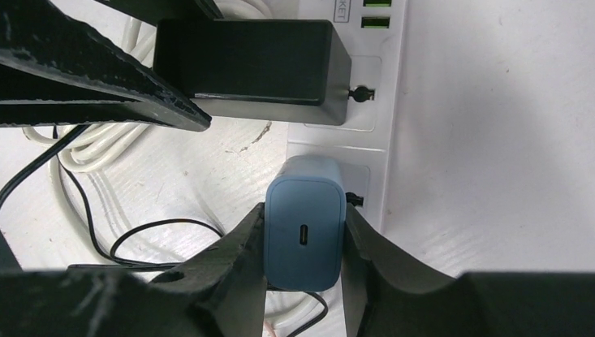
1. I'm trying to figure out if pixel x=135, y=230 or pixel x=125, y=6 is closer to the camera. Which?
Pixel x=125, y=6.
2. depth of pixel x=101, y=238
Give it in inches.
Around 9.9 inches.
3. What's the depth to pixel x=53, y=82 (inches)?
Around 4.1 inches.
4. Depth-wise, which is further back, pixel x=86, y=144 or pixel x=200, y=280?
Pixel x=86, y=144.
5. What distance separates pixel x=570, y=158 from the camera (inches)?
Around 5.7 inches.
